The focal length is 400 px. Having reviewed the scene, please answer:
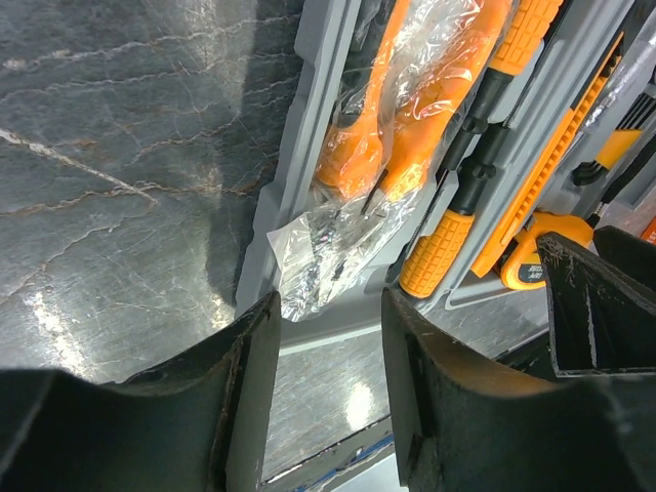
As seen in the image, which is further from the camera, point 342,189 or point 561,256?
point 561,256

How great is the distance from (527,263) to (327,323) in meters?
0.145

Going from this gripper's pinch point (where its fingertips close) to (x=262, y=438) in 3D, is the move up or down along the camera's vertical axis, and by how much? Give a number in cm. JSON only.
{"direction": "down", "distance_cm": 3.3}

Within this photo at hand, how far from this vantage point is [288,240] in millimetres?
128

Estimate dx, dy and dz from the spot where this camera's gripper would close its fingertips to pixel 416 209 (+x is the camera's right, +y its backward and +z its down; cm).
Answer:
(3.7, -2.1, -3.6)

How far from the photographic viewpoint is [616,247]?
0.250 metres

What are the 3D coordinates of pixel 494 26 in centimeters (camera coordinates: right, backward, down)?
(4.9, -12.2, -6.8)

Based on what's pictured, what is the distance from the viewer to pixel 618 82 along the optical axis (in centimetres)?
19.7

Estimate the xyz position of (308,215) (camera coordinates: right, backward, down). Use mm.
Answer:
(-8, -130, -10)

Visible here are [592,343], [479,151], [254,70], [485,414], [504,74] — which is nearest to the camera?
[485,414]

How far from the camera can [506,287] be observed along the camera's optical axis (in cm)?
27.4

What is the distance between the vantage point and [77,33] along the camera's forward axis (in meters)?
0.093

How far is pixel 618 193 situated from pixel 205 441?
0.299 m

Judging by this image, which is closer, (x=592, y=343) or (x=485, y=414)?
(x=485, y=414)

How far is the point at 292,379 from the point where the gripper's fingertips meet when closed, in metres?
0.122

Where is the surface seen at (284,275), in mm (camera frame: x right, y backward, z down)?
(-17, -138, 10)

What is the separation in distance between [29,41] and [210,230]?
0.243 ft

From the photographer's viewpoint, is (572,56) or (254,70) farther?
(572,56)

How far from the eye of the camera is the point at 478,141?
175 millimetres

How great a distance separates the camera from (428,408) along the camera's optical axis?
0.237ft

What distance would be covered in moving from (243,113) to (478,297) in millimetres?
196

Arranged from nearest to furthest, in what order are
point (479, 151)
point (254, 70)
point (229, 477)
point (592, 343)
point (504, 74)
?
point (229, 477), point (254, 70), point (504, 74), point (479, 151), point (592, 343)

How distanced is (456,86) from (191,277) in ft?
0.387

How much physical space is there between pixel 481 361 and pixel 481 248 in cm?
13.9

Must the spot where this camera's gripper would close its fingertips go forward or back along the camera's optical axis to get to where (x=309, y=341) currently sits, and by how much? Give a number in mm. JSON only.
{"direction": "forward", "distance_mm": 36}

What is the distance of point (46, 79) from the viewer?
95 millimetres

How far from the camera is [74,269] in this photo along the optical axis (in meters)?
0.129
